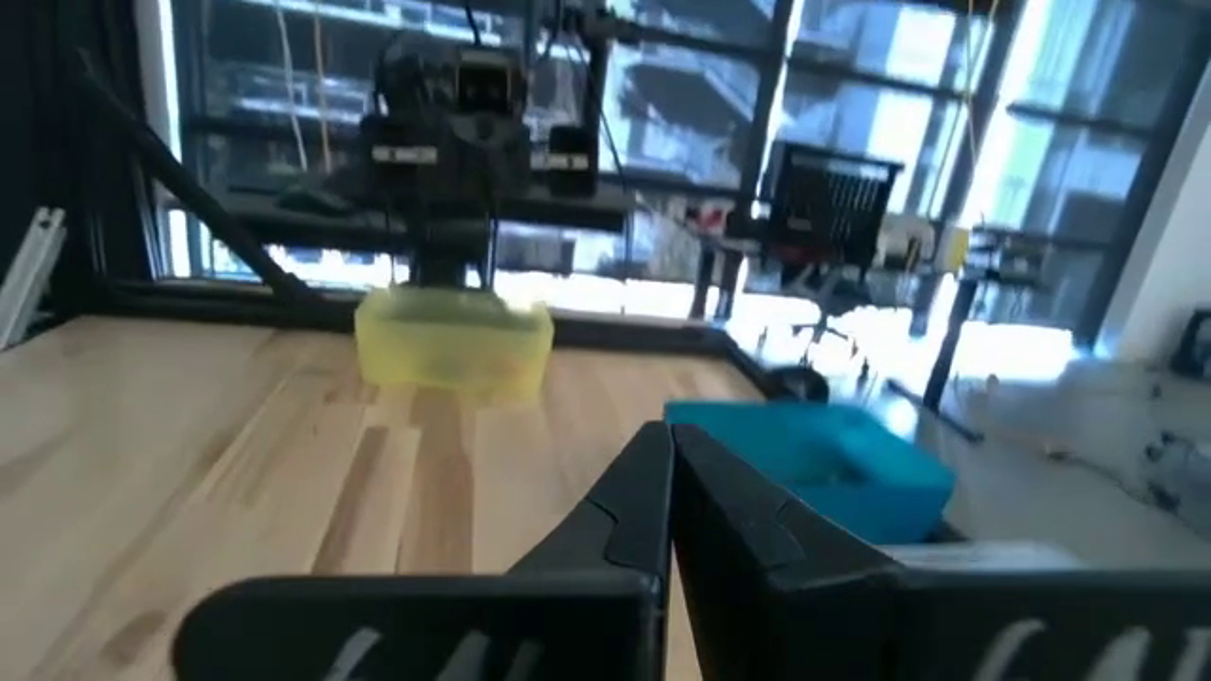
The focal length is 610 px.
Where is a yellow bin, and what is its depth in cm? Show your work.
Location: (443, 339)
Edges: (356, 328), (547, 354)
Size in the image = sqrt((547 - 356)**2 + (354 - 328)**2) = 193 px
True size ~ 17.6 cm
Depth = focal length * true size / size in the image = 610 * 17.6 / 193 = 55.6 cm
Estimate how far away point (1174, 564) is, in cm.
213.4
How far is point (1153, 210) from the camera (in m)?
4.416
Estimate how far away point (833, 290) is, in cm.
386.9
